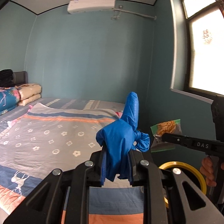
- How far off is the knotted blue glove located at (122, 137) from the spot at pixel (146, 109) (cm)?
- Just about 174 cm.
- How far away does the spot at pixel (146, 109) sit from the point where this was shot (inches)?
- The camera is 69 in from the spot at pixel (146, 109).
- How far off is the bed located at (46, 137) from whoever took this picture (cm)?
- Around 63 cm.
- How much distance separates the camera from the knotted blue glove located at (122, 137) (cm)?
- Around 10 cm.
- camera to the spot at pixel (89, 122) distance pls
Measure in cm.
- I'd estimate 90 cm.
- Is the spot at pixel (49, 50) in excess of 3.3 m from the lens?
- No
